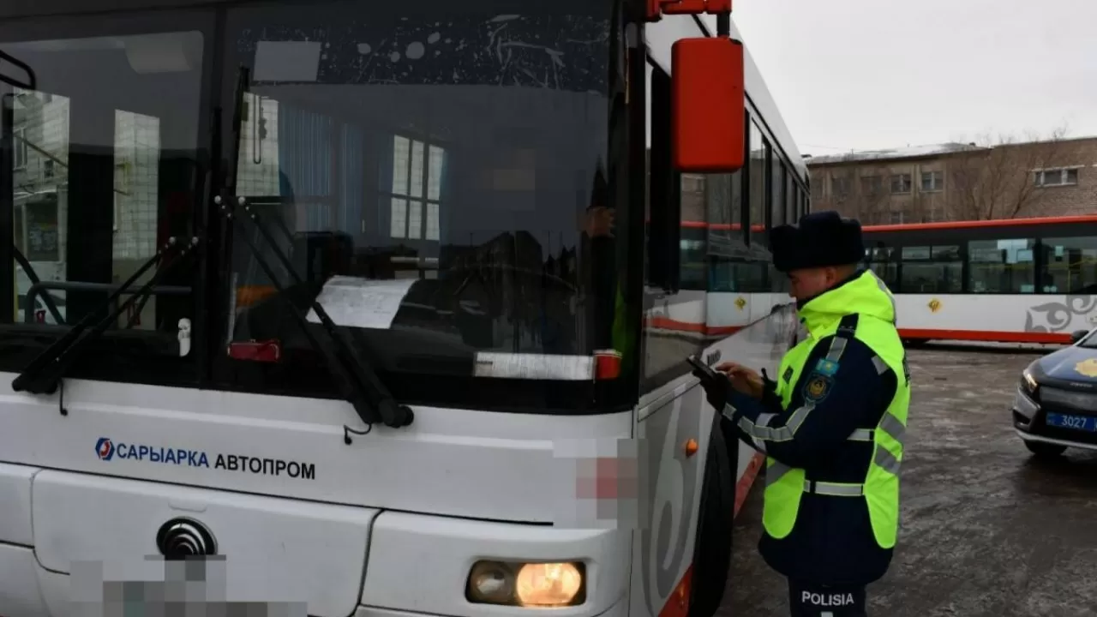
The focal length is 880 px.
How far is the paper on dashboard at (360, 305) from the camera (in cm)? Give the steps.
Edges: (316, 299), (401, 302)
Actual size ~ 24.9 cm
Size in pixels = sqrt((401 - 316)**2 + (302 - 299)**2) = 85 px
Depth = focal length * actual size / size in pixels = 880 * 24.9 / 85 = 257.8 cm
